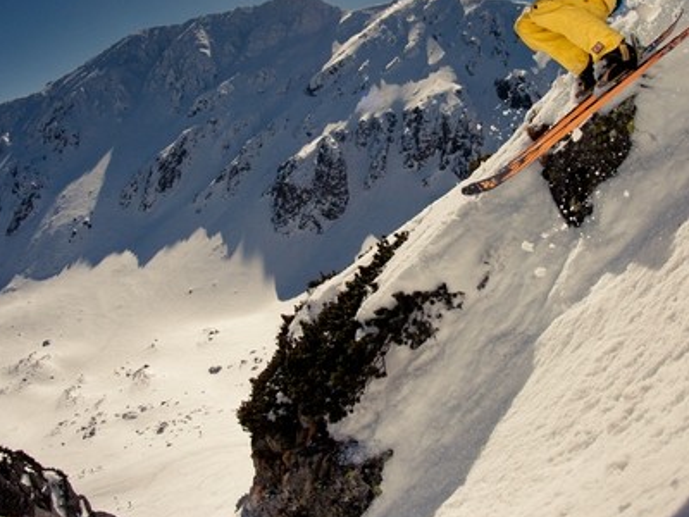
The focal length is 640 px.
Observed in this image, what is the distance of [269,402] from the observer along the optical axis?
14.7 m

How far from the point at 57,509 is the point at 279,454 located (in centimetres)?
1545

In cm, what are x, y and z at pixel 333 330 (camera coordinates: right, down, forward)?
(-21, 155, 1437)

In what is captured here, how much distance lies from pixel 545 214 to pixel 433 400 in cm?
427

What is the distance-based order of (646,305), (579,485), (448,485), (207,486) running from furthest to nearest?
(207,486) → (448,485) → (646,305) → (579,485)

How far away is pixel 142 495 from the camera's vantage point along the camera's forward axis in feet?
138

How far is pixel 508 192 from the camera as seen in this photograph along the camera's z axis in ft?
43.5

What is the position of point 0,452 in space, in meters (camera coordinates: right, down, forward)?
(-13.05, 7.33, 26.17)

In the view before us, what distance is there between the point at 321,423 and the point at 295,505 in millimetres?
1662

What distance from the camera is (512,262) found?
1239 centimetres

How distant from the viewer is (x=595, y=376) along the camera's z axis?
328 inches

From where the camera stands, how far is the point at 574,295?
1060 centimetres

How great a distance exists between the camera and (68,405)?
75.7 m

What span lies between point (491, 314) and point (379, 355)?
7.95ft

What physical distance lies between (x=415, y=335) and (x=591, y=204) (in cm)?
422

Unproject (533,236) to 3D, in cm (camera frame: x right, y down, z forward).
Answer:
(375, -44, 1245)

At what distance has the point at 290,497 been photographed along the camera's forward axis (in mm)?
13470

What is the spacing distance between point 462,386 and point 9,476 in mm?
18998

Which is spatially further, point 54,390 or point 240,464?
point 54,390

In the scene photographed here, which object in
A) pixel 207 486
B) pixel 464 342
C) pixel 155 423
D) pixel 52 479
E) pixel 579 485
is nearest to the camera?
pixel 579 485

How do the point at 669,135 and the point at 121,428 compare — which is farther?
the point at 121,428

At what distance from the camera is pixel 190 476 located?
138 feet

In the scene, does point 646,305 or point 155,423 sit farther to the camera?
point 155,423
